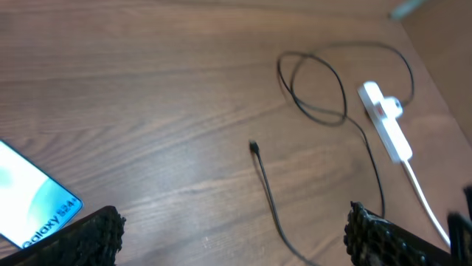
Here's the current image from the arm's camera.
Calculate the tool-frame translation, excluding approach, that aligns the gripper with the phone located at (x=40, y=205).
Move 24.3 centimetres to the left and 13.8 centimetres down.
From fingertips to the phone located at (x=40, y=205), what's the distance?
Close to 31.9 centimetres.
